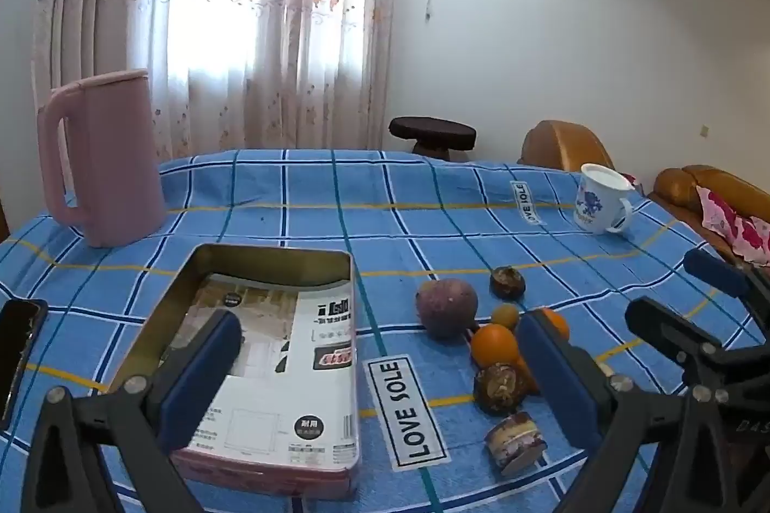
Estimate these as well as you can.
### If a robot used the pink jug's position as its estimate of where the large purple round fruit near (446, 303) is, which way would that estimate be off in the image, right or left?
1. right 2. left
2. left

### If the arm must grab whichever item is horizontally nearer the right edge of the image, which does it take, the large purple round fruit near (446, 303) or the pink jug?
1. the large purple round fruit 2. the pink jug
1. the large purple round fruit

